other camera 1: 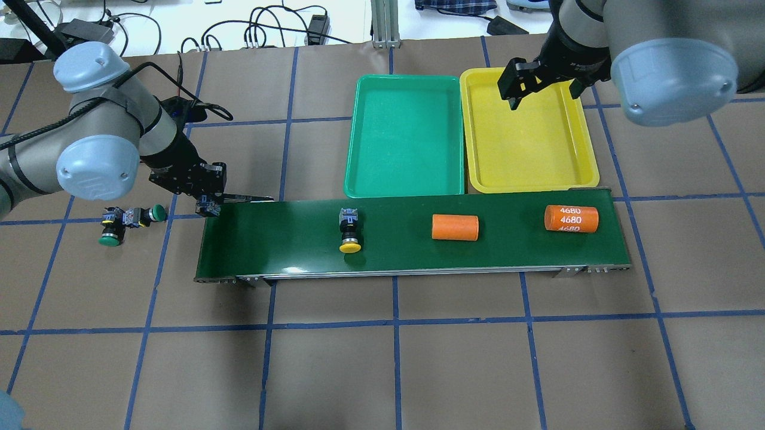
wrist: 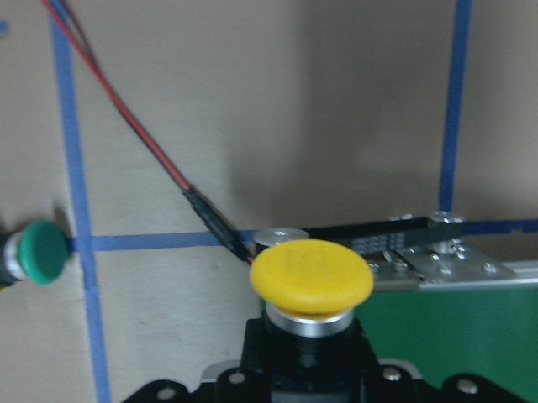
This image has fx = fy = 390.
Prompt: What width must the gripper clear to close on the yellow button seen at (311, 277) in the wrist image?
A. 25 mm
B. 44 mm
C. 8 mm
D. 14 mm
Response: B

